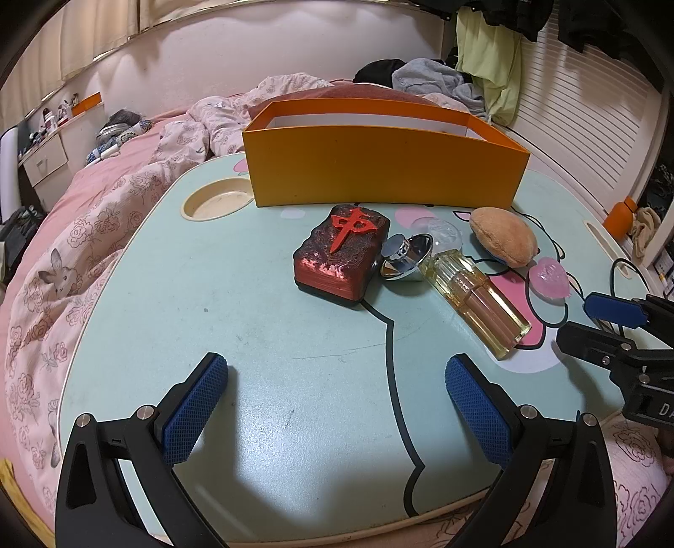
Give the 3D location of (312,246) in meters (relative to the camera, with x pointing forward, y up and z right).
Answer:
(0.129, 0.018, -0.011)

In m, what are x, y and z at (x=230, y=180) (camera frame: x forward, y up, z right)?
(0.241, 0.107, -0.110)

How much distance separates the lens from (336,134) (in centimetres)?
15.5

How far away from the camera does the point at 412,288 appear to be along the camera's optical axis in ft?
0.477

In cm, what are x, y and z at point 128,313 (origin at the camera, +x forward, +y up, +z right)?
(12.9, -2.0, -13.5)

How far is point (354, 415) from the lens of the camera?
0.099m

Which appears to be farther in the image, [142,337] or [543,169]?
[543,169]

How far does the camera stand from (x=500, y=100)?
2.054 ft

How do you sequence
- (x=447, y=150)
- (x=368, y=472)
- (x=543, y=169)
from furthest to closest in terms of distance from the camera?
1. (x=543, y=169)
2. (x=447, y=150)
3. (x=368, y=472)

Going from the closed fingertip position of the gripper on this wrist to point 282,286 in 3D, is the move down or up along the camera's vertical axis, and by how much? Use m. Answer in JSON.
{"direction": "up", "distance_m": 0.033}

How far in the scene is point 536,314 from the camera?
0.131 metres

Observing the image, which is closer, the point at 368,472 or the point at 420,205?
the point at 368,472

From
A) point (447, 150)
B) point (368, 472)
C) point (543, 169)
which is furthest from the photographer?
point (543, 169)

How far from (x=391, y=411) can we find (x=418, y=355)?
3.1cm

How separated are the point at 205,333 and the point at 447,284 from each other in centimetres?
13.5

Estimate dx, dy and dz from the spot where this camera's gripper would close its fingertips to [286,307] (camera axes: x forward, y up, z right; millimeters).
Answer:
(5, 21, -26)

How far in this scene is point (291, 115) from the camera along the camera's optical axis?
0.236 m

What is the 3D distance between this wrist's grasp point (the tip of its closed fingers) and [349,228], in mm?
64

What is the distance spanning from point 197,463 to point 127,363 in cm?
7.3

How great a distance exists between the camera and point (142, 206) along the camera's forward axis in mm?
301

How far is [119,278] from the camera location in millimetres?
148

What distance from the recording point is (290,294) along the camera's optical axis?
0.142 m

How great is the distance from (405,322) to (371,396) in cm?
4.4

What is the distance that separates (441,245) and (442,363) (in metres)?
0.075

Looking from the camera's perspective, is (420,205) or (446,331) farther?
(420,205)

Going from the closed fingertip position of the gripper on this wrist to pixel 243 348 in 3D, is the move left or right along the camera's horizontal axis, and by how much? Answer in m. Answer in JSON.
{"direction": "left", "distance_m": 0.045}

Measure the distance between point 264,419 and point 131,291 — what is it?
0.434ft
